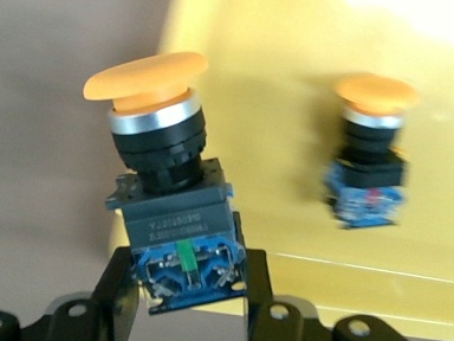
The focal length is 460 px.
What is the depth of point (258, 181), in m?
0.26
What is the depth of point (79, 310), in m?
0.12
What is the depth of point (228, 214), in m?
0.14
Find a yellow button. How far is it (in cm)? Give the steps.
Pixel: (142, 85)
Edges: (91, 99), (206, 68)
Apparent size = sqrt((206 - 91)**2 + (99 - 68)**2) = 119 px
Real size ~ 4.0 cm
Depth = focal length * real size / apparent size = 460 * 4.0 / 119 = 15.5 cm
